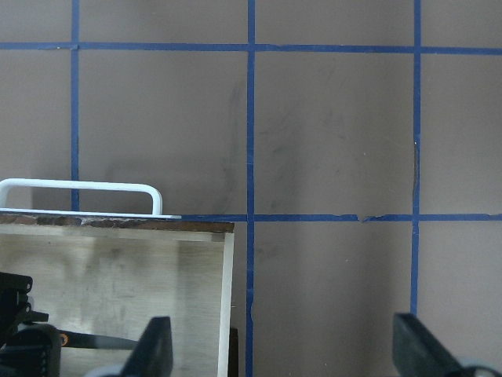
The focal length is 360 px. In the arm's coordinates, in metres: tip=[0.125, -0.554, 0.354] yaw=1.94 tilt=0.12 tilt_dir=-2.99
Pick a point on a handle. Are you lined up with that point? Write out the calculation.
Handle: at (8, 184)
Going straight down, the gripper lands at: (255, 235)
Offset right in the picture ≈ -0.252 m
Offset up in the picture ≈ 0.073 m
Picture right, in the arm's axes = (cos(yaw), sin(yaw)) = (cos(1.94), sin(1.94)) = (-0.361, 0.933)
Picture up, in the arm's axes = (-sin(yaw), cos(yaw)) = (-0.933, -0.361)
Move = offset right × picture right + offset up × picture up = -0.252 × (-0.361, 0.933) + 0.073 × (-0.933, -0.361) = (0.023, -0.261) m
Goal = tip + move = (0.125, -0.554) + (0.023, -0.261) = (0.148, -0.815) m
Length of the move = √(0.023² + (-0.261)²) = 0.262 m
Lined up (within 0.02 m)? 0.262 ≥ 0.02, so no
